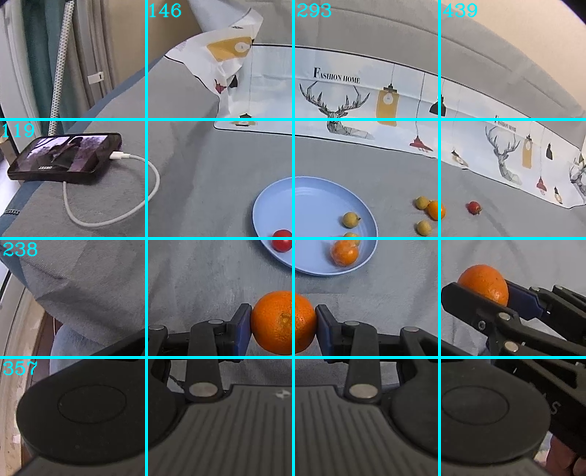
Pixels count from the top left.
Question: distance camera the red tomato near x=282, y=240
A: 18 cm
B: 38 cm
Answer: B: 38 cm

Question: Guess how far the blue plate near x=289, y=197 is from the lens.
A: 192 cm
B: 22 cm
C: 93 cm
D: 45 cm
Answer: D: 45 cm

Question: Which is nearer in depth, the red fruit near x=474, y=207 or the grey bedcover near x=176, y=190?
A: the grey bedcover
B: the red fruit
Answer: A: the grey bedcover

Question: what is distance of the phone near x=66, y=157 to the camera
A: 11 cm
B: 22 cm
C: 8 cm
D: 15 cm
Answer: B: 22 cm

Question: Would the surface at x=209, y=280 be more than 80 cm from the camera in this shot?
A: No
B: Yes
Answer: A: No

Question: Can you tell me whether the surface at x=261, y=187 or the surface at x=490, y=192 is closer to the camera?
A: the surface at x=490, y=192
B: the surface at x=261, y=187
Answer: B: the surface at x=261, y=187

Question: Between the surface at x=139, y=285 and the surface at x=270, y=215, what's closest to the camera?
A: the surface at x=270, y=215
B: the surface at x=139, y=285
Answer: B: the surface at x=139, y=285

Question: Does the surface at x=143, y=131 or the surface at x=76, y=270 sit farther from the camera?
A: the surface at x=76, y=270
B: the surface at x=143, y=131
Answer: B: the surface at x=143, y=131

